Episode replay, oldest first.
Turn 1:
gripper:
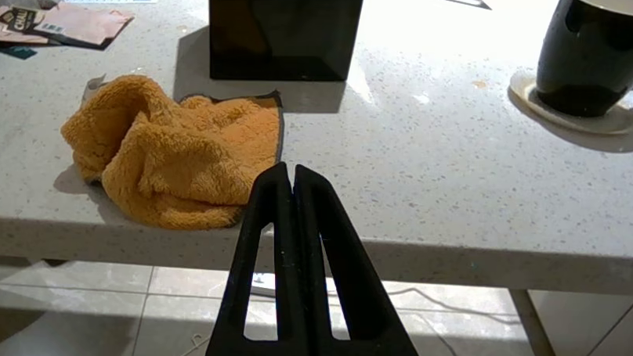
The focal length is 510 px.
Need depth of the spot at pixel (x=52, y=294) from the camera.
1310 mm

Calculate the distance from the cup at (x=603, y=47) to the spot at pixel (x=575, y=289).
205 mm

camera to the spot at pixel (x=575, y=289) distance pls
373 mm

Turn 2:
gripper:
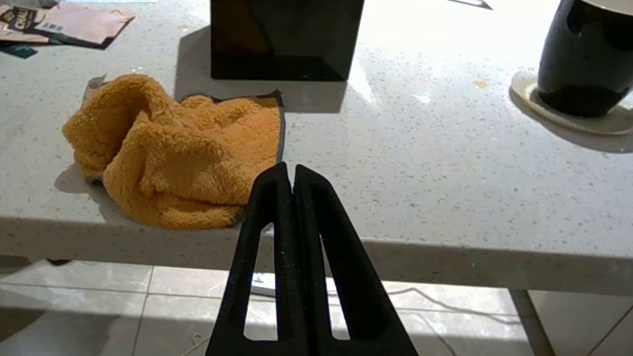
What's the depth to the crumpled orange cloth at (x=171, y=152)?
290 mm

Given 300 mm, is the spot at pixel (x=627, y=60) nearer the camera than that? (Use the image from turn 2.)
Nope

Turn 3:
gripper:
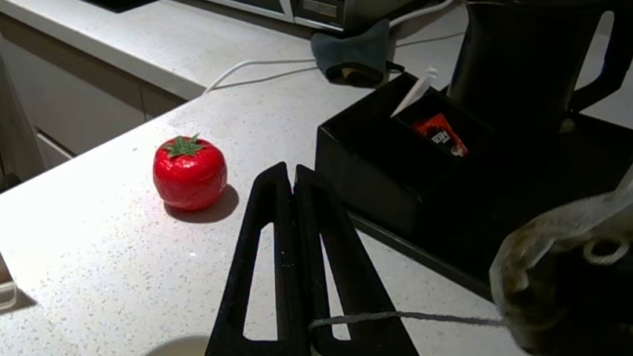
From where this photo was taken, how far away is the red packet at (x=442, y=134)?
571 mm

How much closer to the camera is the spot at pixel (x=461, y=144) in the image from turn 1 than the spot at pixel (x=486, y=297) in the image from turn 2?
1025 mm

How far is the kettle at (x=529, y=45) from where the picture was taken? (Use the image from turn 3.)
531 mm

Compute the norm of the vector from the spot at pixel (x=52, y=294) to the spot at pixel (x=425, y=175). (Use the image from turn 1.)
1265 mm

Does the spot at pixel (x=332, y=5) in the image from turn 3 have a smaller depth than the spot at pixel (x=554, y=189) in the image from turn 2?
Nope

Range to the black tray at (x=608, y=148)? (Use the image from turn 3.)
633 mm

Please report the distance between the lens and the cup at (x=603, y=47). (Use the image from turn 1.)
449 mm

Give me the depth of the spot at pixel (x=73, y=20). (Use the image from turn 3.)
941 mm

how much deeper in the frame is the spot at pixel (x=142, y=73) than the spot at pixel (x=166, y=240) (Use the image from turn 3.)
343 mm

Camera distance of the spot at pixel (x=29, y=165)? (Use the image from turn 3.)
1522 mm

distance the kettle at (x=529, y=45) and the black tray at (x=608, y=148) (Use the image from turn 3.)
190 mm

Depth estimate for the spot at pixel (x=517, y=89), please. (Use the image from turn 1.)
522 mm

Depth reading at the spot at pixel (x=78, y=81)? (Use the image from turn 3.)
1036 mm

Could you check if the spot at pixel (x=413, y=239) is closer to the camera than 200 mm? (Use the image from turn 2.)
Nope

